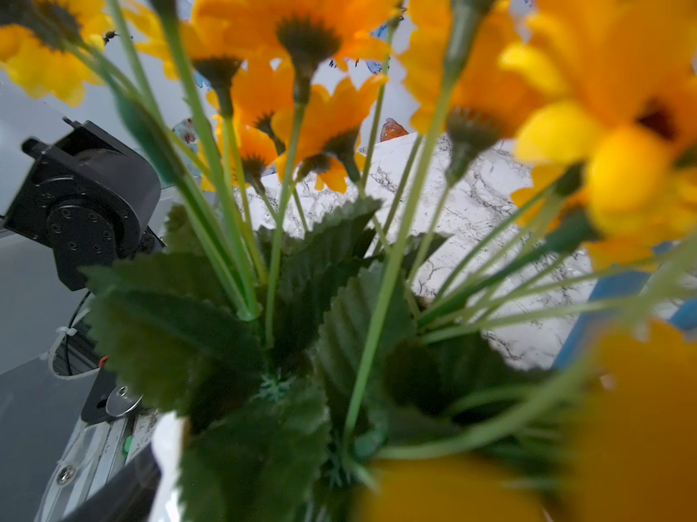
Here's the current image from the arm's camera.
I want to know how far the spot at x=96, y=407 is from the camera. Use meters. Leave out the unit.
0.207
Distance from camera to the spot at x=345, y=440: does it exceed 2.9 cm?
Yes.
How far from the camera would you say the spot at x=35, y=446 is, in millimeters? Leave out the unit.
199
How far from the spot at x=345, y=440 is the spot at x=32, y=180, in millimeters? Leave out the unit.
225
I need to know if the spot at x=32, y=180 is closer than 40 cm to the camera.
Yes.
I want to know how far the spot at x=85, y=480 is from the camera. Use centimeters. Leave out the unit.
18.1
